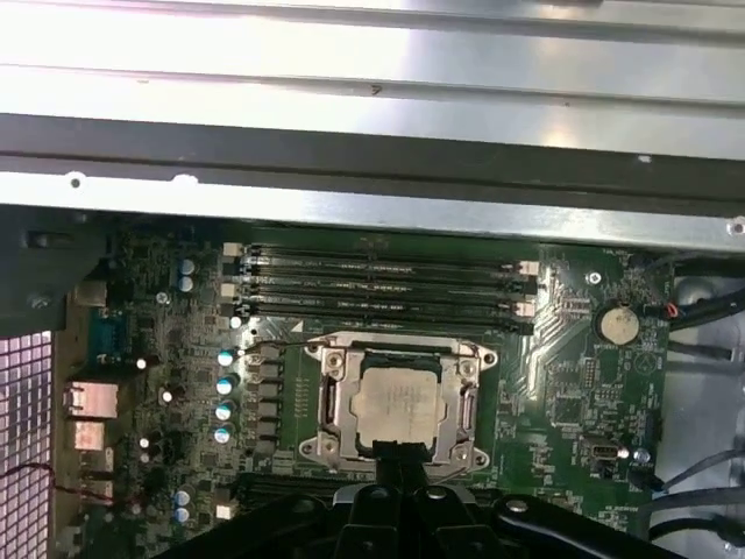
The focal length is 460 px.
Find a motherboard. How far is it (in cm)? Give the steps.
Position in the image: (257, 354)
Endpoints: (72, 394), (665, 361)
Span in pixels = √((665 - 72)² + (394 - 361)²) = 594 px
True span ≈ 30.7 cm
Depth = focal length × true span / span in pixels = 460 × 30.7 / 594 = 23.8 cm
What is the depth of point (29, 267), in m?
0.164
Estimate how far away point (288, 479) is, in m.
0.252
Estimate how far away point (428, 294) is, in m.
0.246
